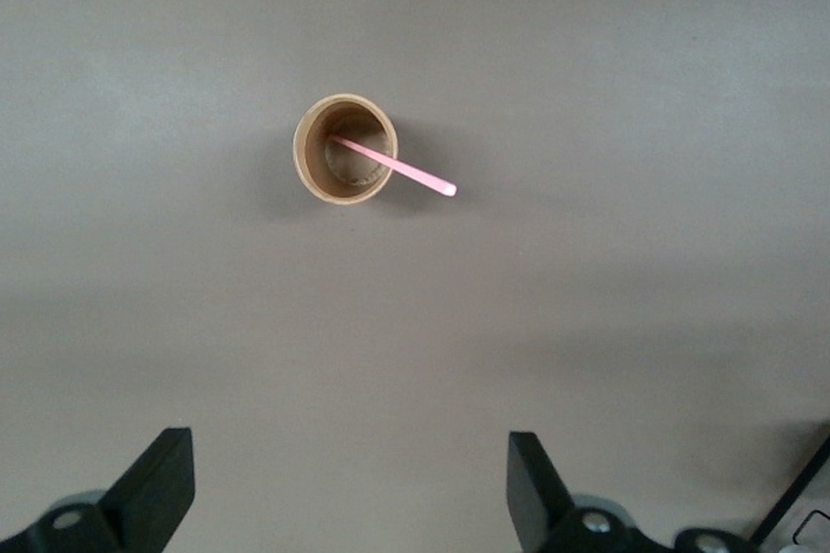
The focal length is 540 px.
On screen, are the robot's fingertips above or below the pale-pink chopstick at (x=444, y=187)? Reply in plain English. In the image, the robot's fingertips are below the pale-pink chopstick at (x=444, y=187).
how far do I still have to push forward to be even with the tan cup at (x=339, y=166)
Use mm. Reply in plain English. Along where the gripper points, the separation between its tips and the tan cup at (x=339, y=166) is 380 millimetres.
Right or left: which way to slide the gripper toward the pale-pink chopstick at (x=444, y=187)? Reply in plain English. The pale-pink chopstick at (x=444, y=187) lies to the gripper's right.
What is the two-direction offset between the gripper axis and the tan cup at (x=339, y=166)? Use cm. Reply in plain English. In the gripper's own frame, pointing the fingers straight at the tan cup at (x=339, y=166) calls for a shift of 3.6 centimetres to the left and 9.7 centimetres up.
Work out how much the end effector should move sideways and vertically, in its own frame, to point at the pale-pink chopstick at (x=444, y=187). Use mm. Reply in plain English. Aligning the claw with the pale-pink chopstick at (x=444, y=187) in the gripper frame takes 49 millimetres to the right and 77 millimetres up.
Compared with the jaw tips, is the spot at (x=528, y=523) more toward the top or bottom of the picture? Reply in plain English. The spot at (x=528, y=523) is nearer the bottom of the picture than the jaw tips.
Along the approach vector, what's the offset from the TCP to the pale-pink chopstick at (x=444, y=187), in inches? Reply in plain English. Measured along the approach axis, the fingertips are short of the pale-pink chopstick at (x=444, y=187) by 8.1 inches.
